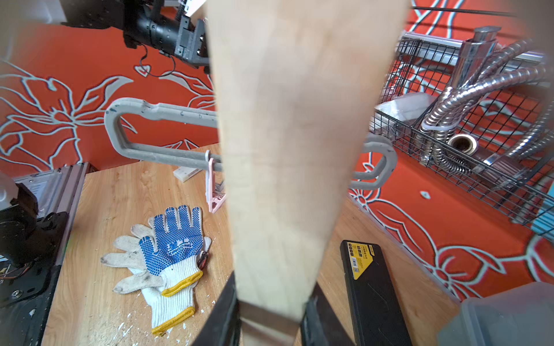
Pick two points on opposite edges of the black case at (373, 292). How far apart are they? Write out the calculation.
True size ~ 9.5 cm
Edge pixels: (348, 297), (394, 289)
Apparent size = sqrt((394 - 348)**2 + (297 - 289)**2) = 47 px
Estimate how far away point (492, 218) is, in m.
0.344
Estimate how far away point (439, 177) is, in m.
0.402
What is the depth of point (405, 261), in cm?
45.4
